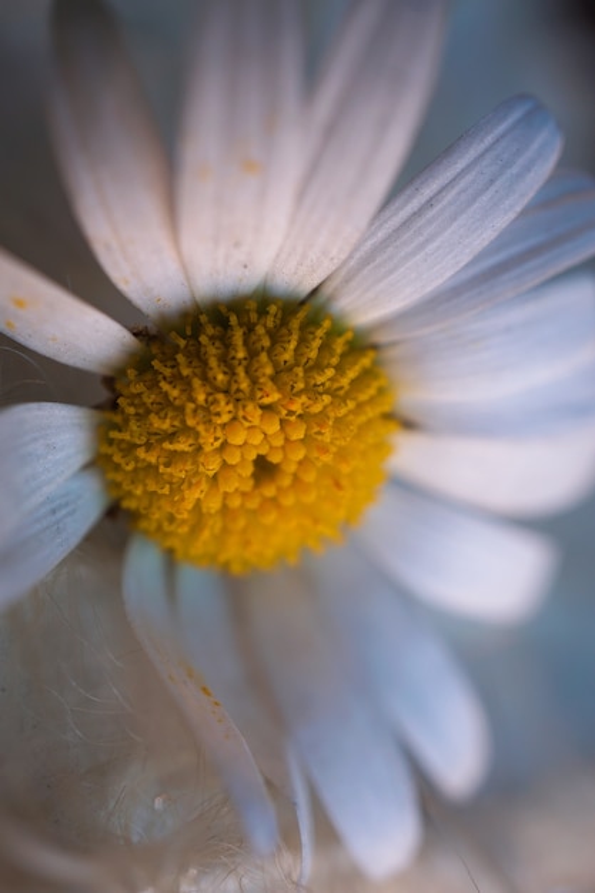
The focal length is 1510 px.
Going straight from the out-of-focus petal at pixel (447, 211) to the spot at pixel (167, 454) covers 15 mm.
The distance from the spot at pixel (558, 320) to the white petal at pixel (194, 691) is 25 mm.
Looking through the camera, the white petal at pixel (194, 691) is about 66 mm away.
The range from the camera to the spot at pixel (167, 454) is 63 mm.
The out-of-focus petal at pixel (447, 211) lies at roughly 61 mm from the camera.
